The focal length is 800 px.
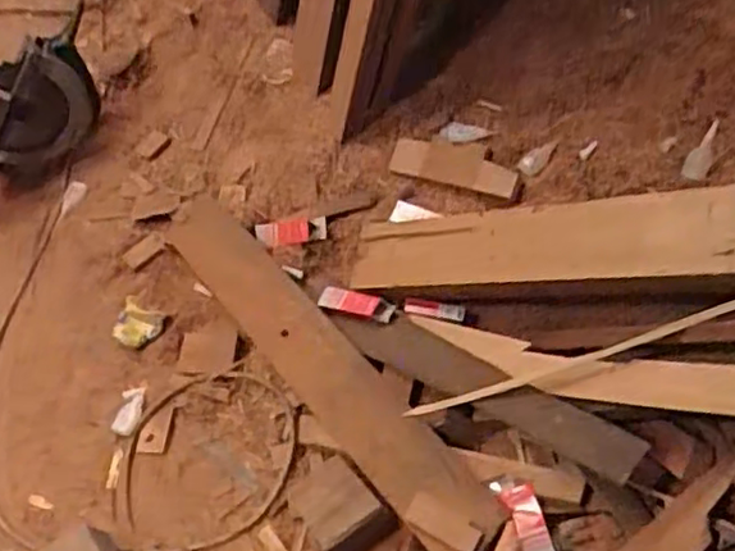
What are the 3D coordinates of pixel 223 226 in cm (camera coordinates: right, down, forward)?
(-26.5, -9.1, 150.2)

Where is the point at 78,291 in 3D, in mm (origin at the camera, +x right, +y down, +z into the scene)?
(-555, 31, 1589)

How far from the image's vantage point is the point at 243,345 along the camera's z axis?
1386 mm

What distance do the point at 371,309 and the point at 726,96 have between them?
2.097 feet

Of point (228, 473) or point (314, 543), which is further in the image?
point (228, 473)

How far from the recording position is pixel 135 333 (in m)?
1.405

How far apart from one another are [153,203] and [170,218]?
1.72 inches

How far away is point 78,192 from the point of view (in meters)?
1.625

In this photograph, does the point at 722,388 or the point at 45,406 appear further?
the point at 45,406

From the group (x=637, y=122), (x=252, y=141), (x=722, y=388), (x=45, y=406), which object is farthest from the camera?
(x=252, y=141)

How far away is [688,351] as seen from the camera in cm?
99.5

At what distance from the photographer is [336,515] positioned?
1.136 m

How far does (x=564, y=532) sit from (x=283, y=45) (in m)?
1.103

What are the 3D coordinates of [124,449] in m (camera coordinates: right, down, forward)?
(-0.383, 0.275, 1.303)

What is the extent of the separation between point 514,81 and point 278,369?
63.7 cm

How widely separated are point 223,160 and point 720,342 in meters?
1.038

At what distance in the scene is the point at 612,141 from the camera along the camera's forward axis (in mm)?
1270

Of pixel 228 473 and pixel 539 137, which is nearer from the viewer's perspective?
pixel 228 473

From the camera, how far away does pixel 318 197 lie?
152.6 centimetres

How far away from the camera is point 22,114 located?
175.4 centimetres

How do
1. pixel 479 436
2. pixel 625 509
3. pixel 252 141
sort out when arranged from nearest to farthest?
pixel 625 509, pixel 479 436, pixel 252 141

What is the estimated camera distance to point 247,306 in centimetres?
139.6

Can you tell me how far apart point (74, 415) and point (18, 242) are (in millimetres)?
574
